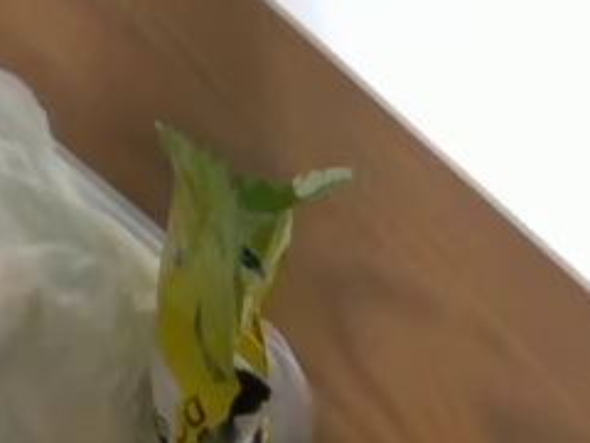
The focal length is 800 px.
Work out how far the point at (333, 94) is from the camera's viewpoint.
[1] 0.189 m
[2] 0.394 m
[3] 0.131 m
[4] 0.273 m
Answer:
2
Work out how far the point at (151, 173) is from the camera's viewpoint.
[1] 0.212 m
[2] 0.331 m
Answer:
2
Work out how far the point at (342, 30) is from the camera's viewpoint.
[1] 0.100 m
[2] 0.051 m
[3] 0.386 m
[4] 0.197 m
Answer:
3
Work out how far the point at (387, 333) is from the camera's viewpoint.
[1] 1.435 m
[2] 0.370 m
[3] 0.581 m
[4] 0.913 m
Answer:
2
